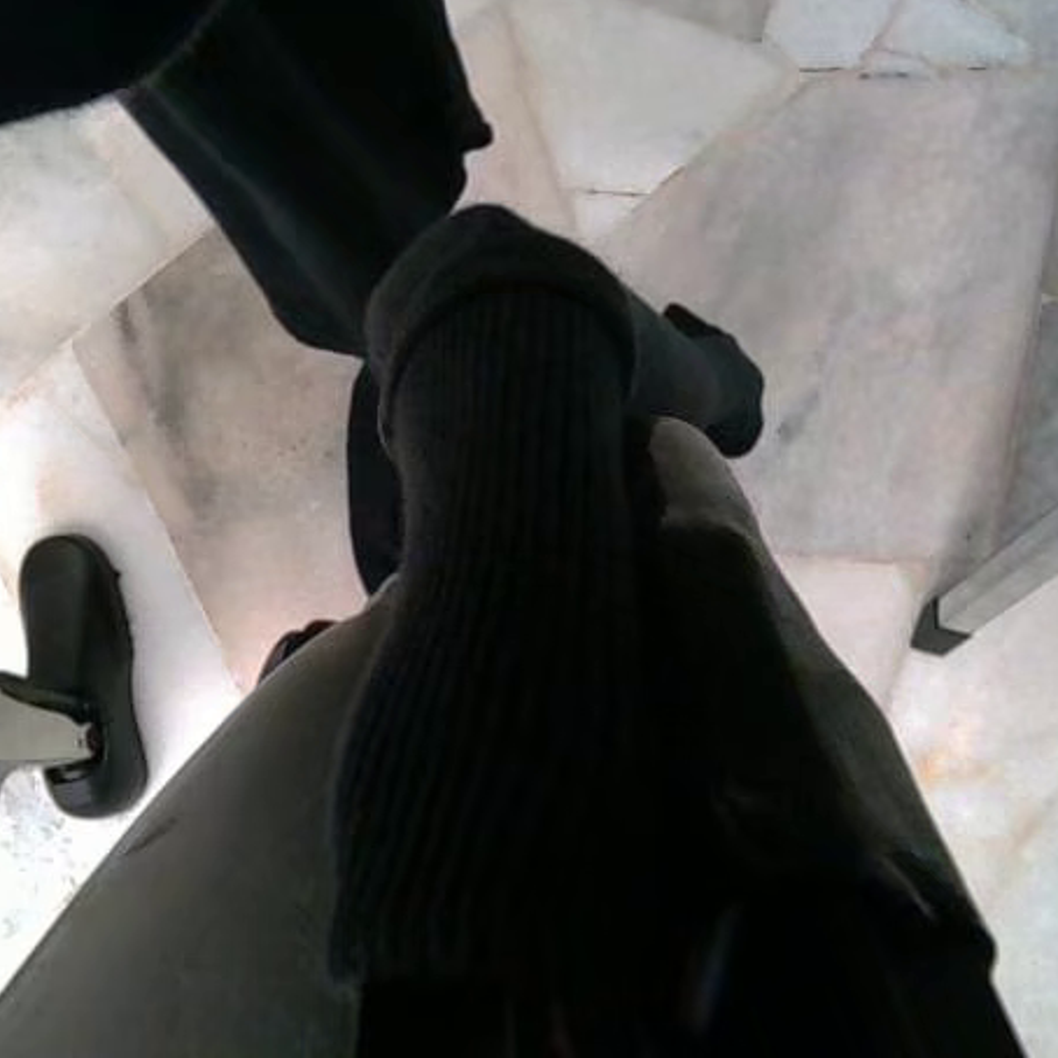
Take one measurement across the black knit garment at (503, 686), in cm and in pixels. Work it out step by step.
Actual span ≈ 5.9 cm
Endpoints: (498, 982), (511, 218)
Span in the image = √((511 - 498)² + (982 - 218)²) = 764 px
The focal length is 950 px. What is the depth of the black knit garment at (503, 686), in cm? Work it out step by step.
Distance from the camera = focal length × actual span / span in the image = 950 × 5.9 / 764 = 7.3 cm
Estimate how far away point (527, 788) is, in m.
0.07
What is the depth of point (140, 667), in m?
0.64
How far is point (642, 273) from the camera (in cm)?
61.8
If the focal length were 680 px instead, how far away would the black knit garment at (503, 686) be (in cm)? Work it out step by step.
Distance from the camera = focal length × actual span / span in the image = 680 × 5.9 / 764 = 5.3 cm
